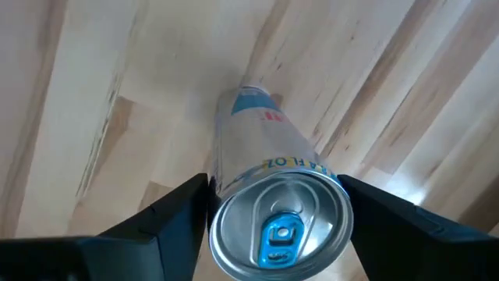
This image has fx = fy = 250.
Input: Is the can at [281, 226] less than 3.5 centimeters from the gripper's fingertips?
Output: Yes
